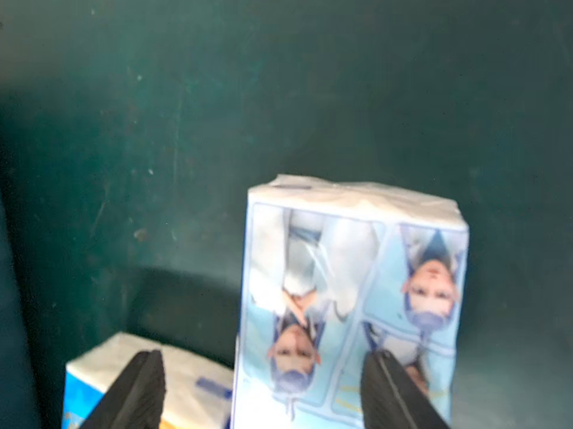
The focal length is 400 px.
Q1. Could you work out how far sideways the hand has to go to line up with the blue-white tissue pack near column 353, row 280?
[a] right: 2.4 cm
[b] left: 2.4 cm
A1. [a]

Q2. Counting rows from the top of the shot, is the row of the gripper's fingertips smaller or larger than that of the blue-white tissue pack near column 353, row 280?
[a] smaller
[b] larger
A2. [b]

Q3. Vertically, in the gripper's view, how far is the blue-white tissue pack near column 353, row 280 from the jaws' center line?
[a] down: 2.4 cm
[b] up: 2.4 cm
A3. [b]

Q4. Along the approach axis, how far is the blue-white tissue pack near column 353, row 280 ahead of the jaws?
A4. 0.7 cm.

